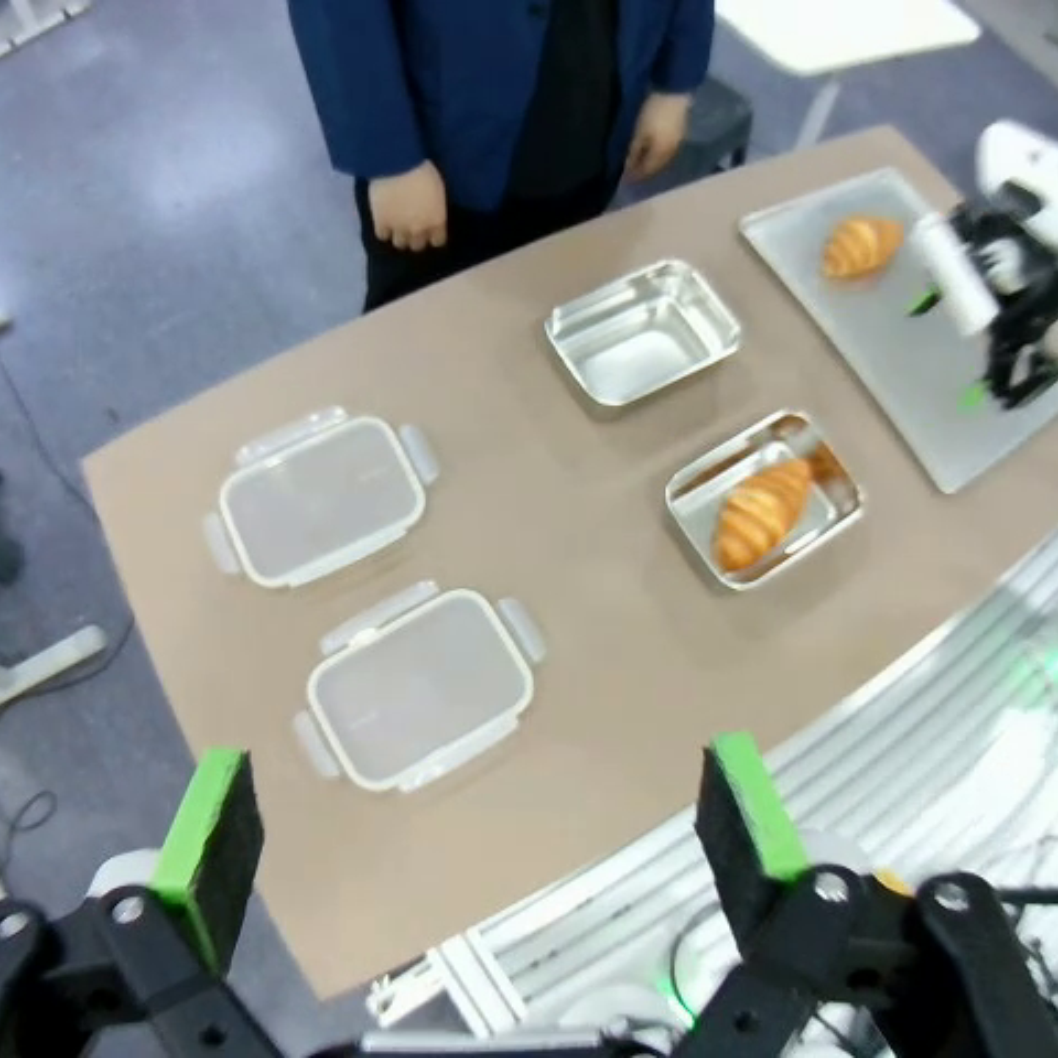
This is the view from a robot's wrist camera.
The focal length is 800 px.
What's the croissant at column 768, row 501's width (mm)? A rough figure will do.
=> Roughly 64 millimeters
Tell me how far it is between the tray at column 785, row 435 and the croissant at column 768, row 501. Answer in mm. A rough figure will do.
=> Roughly 100 millimeters
